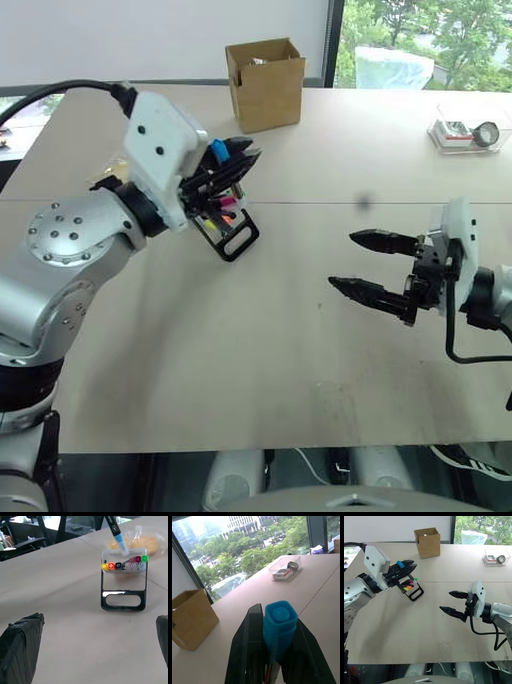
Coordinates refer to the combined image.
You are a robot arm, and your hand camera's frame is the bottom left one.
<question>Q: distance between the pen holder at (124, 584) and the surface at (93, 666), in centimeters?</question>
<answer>Approx. 19.3 cm.</answer>
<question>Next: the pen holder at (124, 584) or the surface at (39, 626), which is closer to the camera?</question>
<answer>The surface at (39, 626).</answer>
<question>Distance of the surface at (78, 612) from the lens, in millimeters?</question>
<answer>Approx. 320 mm.</answer>
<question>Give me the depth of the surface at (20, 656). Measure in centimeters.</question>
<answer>Approx. 6.6 cm.</answer>
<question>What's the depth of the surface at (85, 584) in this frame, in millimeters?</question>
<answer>Approx. 394 mm.</answer>
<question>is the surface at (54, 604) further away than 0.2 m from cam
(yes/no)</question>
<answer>Yes.</answer>
